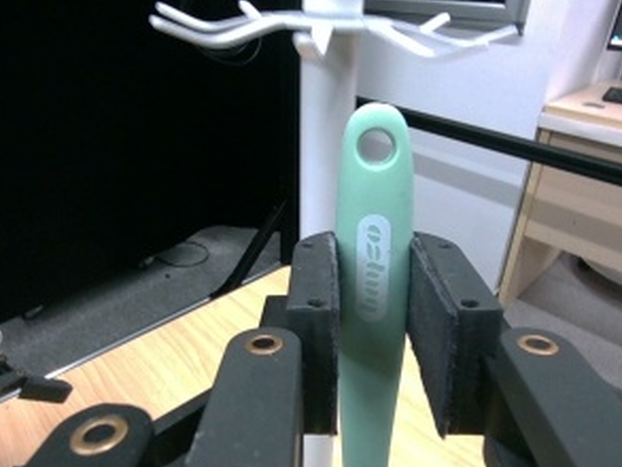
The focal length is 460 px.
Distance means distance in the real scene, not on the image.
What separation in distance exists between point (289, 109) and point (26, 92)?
2.422 ft

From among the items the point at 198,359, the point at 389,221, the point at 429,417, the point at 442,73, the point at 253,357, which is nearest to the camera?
the point at 253,357

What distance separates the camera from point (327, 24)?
0.454ft

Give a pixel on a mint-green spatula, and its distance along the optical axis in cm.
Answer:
(372, 296), 10.5 cm

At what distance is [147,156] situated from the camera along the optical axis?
1624 mm

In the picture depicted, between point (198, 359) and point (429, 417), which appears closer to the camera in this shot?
point (429, 417)

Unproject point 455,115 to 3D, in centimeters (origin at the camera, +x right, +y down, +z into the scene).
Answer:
(46.5, -37.8, 146.5)

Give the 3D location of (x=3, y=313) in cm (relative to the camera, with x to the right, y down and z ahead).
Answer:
(-93.6, 24.4, 143.8)

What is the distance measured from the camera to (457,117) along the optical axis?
146.5 centimetres

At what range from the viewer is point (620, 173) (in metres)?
0.91

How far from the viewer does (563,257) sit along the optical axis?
1.95 meters

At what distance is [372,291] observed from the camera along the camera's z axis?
0.10 metres

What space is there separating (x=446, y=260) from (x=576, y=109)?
139.0 cm

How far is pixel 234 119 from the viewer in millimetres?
1860

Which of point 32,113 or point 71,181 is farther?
point 71,181

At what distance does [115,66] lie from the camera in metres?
1.43

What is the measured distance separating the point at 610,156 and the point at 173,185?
1.43m

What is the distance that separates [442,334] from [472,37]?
4.883 feet
